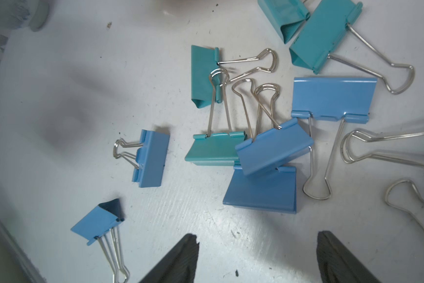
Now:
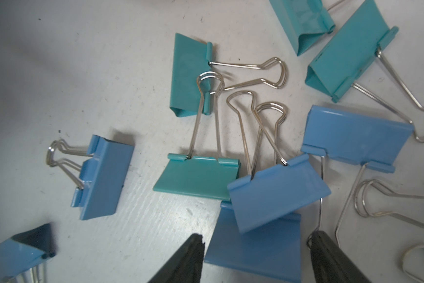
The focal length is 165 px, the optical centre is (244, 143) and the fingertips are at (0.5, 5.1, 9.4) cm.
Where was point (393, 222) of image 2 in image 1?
[374, 163]
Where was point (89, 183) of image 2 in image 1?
[141, 165]
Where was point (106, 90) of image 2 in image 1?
[147, 98]
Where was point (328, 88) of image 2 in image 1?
[308, 63]
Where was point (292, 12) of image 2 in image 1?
[274, 10]
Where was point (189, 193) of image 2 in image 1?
[210, 158]
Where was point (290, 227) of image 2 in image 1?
[287, 176]
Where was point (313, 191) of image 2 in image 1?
[300, 142]
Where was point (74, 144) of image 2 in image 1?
[130, 141]
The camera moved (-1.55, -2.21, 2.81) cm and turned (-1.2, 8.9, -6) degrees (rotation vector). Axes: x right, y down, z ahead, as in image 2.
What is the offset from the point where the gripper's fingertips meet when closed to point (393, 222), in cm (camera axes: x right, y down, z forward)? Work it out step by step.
In image 1: (374, 163)
Lens distortion: small
Corrected for the turn = (374, 163) rotated by (1.2, -8.9, 6) degrees = (334, 169)
Parallax in x = 334 − 393 = -59 px
Pixels from centre = 334 − 244 = 90 px
Depth = (focal length × move right − pixels from centre × move ahead) / parallax = (165 × (-1.55) − 90 × 2.81) / (-59) = (-255.75 − 252.9) / (-59) = -508.65 / (-59) = 8.6 cm
Right of the camera ≈ 7.8 cm
Down from the camera ≈ 3.9 cm
From the fingertips = (right, down, depth) − fingertips = (7.8, 3.9, 8.6) − (0.5, 5.1, 9.4) = (7.3, -1.2, -0.8) cm
If I closed now, would that point be between the fingertips? no
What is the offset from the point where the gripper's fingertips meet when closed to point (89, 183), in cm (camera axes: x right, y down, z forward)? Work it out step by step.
In image 1: (141, 165)
Lens distortion: small
Corrected for the turn = (141, 165) rotated by (1.2, -8.9, 6) degrees = (100, 150)
Parallax in y = 150 − 183 = -33 px
Pixels from centre = 150 − 143 = 7 px
Depth = (focal length × move down − pixels from centre × move ahead) / parallax = (165 × (-2.21) − 7 × 2.81) / (-33) = (-364.65 − 19.67) / (-33) = -384.32 / (-33) = 11.6 cm
Right of the camera ≈ -11.0 cm
Down from the camera ≈ 2.6 cm
From the fingertips = (right, down, depth) − fingertips = (-11.0, 2.6, 11.6) − (0.5, 5.1, 9.4) = (-11.5, -2.5, 2.2) cm
If I closed now, would that point be between the fingertips? no
